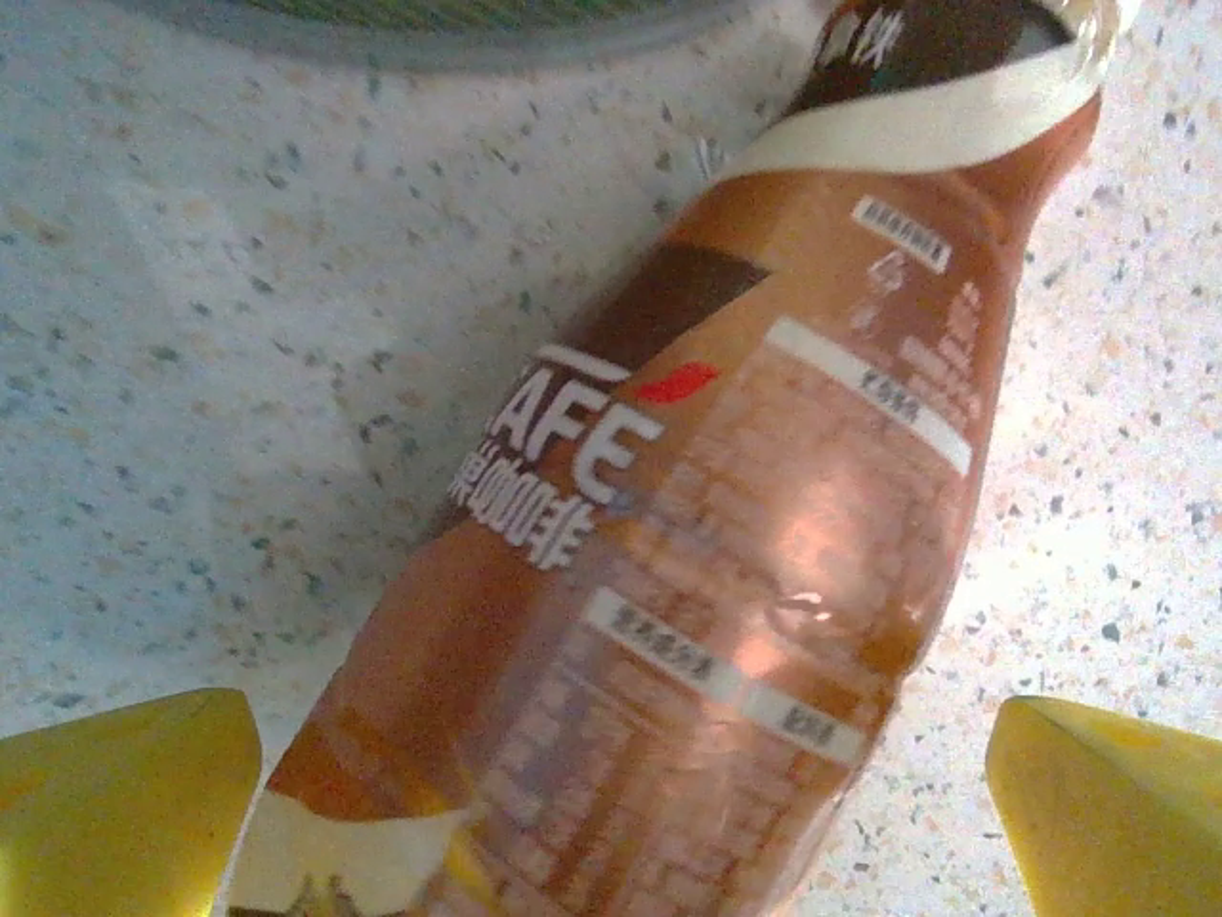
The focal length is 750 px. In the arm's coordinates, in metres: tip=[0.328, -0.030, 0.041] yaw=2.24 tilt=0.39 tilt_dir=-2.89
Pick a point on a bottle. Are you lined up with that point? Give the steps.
Bottle: at (613, 698)
Where the gripper would land: (590, 640)
Gap right in the picture ~ -0.006 m, after correcting for the viewing angle (in raw pixels, the point is right of the landing spot)
Gap up in the picture ~ 0.017 m, after correcting for the viewing angle (in raw pixels, the point is below the landing spot)
Picture right, in the arm's axes = (cos(yaw), sin(yaw)) = (cos(2.24), sin(2.24)) = (-0.620, 0.784)
Picture up, in the arm's axes = (-sin(yaw), cos(yaw)) = (-0.784, -0.620)
Move = gap right * picture right + gap up * picture up = -0.006 * (-0.620, 0.784) + 0.017 * (-0.784, -0.620) = (-0.010, -0.015) m
New position = tip + move = (0.328, -0.030) + (-0.010, -0.015) = (0.318, -0.045) m
Distance to move = sqrt((-0.010)**2 + (-0.015)**2) = 0.018 m
Lined up (within 0.02 m)? 0.018 < 0.02, so yes
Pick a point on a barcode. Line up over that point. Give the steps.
Barcode: at (919, 239)
Where the gripper would land: (590, 640)
Gap right in the picture ~ 0.027 m
Gap up in the picture ~ 0.058 m
Picture right, in the arm's axes = (cos(yaw), sin(yaw)) = (cos(2.24), sin(2.24)) = (-0.620, 0.784)
Picture up, in the arm's axes = (-sin(yaw), cos(yaw)) = (-0.784, -0.620)
Move = gap right * picture right + gap up * picture up = 0.027 * (-0.620, 0.784) + 0.058 * (-0.784, -0.620) = (-0.062, -0.015) m
New position = tip + move = (0.328, -0.030) + (-0.062, -0.015) = (0.266, -0.045) m
Distance to move = sqrt((-0.062)**2 + (-0.015)**2) = 0.064 m
Lined up before the move (within 0.02 m)? 0.064 >= 0.02, so no
